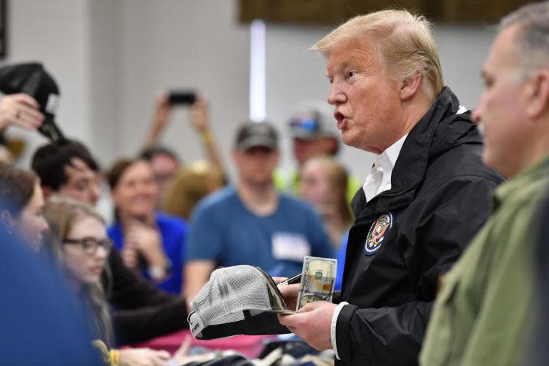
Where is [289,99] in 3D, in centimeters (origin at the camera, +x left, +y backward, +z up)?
(-13, -1255, 71)

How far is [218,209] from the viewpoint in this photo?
731 cm

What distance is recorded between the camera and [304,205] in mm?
7576

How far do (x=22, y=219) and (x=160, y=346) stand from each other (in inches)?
42.5

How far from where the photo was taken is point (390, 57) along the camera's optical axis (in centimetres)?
348

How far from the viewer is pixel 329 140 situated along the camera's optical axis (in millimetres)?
9670

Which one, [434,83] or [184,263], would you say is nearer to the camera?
[434,83]

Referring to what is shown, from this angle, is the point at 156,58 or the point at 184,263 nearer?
the point at 184,263

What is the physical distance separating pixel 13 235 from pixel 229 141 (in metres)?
10.7

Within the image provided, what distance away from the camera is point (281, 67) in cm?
1255

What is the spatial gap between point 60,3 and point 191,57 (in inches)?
72.6

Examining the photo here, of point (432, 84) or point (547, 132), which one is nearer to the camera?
point (547, 132)

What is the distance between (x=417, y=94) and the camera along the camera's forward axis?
11.5ft

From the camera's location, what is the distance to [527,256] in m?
1.90

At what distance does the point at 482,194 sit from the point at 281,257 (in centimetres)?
411

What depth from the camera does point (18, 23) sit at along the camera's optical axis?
11126 mm

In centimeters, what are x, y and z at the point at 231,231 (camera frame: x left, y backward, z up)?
(21, -724, -24)

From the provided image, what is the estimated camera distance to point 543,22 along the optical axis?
2.21 m

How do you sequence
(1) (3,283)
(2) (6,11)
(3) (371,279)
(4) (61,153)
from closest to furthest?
(1) (3,283)
(3) (371,279)
(4) (61,153)
(2) (6,11)

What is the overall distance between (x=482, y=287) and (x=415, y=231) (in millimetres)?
978

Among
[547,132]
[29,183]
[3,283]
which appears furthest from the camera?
[29,183]

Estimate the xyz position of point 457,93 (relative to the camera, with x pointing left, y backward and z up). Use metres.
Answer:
(-1.49, -11.95, 0.73)

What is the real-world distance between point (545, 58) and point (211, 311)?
1.43 meters
